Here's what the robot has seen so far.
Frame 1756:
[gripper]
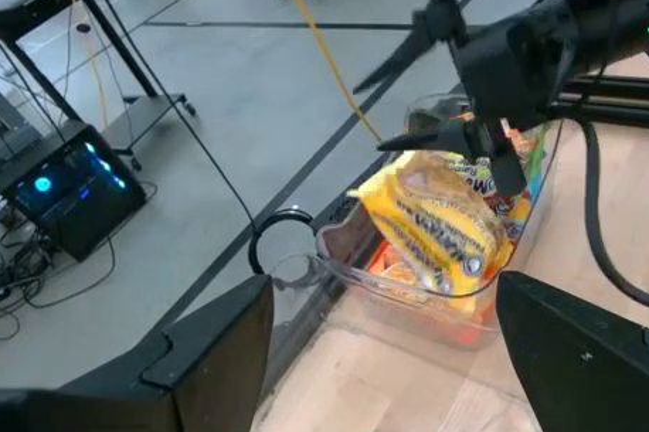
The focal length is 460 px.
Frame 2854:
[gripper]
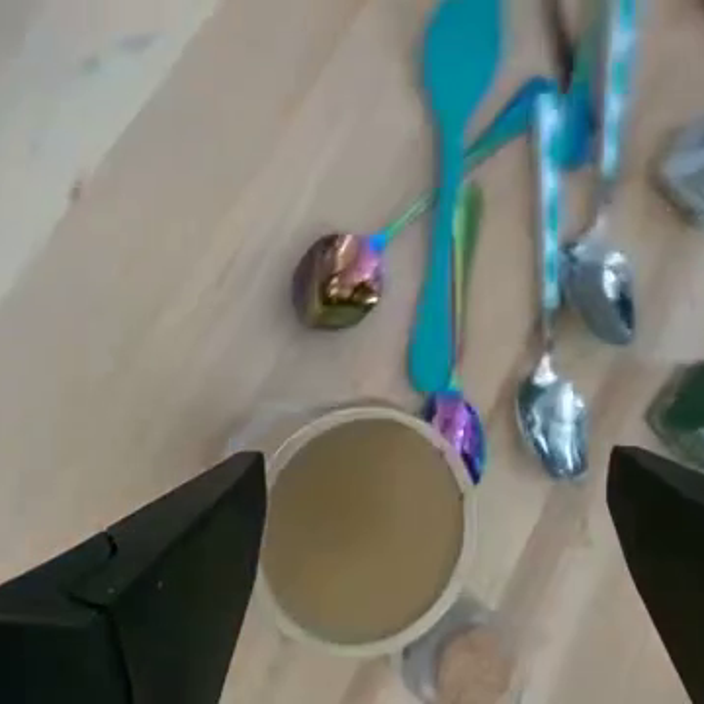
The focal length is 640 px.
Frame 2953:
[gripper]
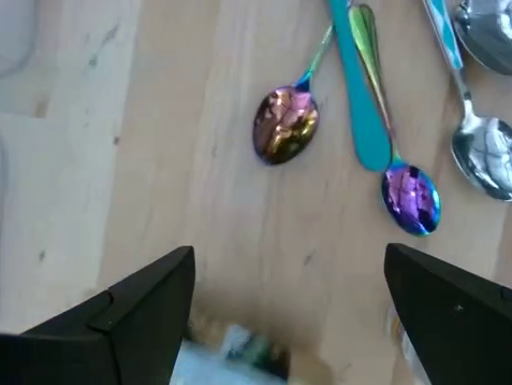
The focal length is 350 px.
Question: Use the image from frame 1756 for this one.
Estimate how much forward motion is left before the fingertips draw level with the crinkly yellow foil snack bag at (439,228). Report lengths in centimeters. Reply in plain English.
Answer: 27.1 cm along the approach axis.

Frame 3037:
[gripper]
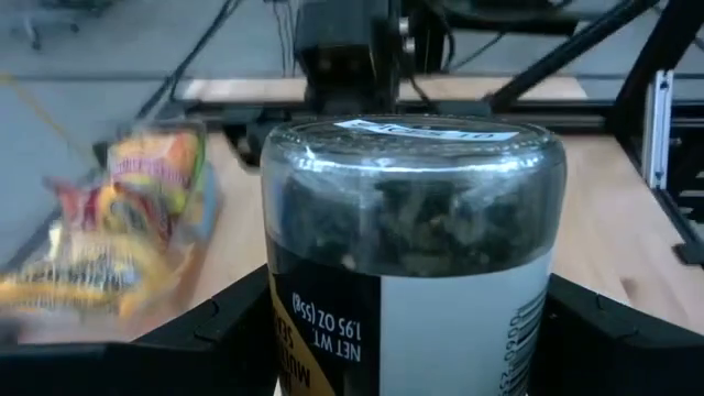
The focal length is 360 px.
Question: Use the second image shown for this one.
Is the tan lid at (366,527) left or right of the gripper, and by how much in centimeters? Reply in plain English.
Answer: Roughly 1.2 cm to the left for the tan lid at (366,527).

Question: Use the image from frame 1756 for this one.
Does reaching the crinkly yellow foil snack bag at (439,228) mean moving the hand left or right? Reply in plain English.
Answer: Hmm, right.

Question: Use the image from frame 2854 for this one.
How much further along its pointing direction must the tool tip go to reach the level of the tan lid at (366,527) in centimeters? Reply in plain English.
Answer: Roughly 2.4 cm ahead of the tips.

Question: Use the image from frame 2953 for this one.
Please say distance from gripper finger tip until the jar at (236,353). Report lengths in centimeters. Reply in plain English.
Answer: It's 13.0 cm.

